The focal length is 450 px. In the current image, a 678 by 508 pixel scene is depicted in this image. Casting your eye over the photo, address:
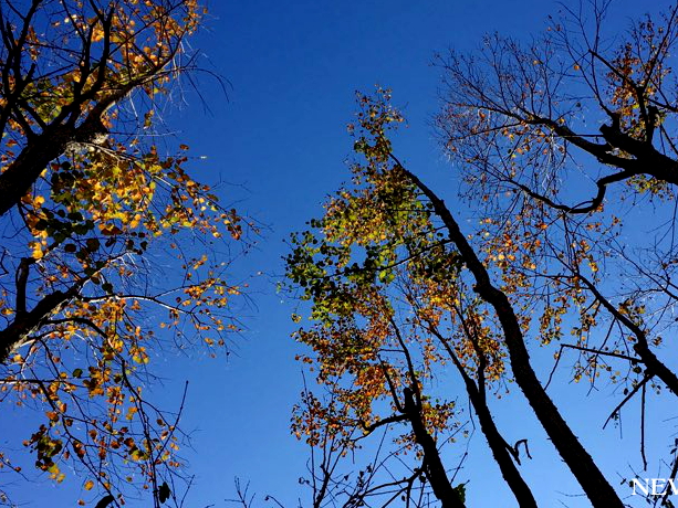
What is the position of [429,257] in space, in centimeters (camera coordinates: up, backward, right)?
(-9, -989, 202)

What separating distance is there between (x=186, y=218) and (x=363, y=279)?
388 centimetres

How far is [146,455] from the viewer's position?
6009mm

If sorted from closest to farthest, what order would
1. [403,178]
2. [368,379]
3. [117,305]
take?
1. [117,305]
2. [403,178]
3. [368,379]

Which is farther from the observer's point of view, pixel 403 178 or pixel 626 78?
pixel 403 178

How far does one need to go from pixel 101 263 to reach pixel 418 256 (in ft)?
22.0

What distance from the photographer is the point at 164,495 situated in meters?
3.31

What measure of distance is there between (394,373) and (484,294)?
709 cm

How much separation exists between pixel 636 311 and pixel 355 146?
7755 mm

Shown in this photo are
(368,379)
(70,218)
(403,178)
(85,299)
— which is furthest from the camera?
(368,379)

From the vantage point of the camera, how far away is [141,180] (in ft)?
27.2

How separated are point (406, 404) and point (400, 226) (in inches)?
238

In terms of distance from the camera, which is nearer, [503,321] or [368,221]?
[503,321]

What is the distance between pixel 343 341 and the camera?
42.7 feet

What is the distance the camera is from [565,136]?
26.8ft

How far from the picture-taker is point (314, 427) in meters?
11.9

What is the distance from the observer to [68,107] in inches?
185

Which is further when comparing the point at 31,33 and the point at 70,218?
the point at 31,33

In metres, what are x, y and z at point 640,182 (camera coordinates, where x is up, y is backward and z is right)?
(1.72, -10.71, 7.28)

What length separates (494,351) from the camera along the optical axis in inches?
478

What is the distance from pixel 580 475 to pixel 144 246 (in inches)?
241

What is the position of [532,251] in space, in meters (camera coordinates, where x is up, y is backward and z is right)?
(0.06, -9.94, 4.33)

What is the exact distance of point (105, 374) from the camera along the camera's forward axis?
7.04 m
